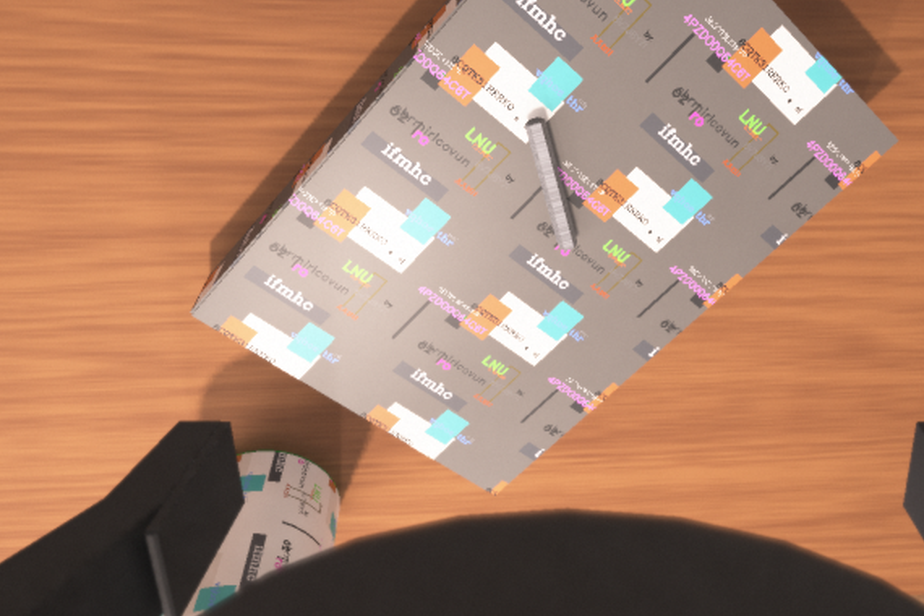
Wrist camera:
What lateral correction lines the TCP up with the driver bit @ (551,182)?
Left by 0.4 cm
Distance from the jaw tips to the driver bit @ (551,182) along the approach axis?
About 16.9 cm
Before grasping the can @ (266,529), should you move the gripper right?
No
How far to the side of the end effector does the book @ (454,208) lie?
Left by 4.0 cm
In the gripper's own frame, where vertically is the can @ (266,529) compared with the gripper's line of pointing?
Down by 15.9 cm
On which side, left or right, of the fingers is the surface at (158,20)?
Left
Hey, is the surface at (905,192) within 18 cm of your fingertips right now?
No
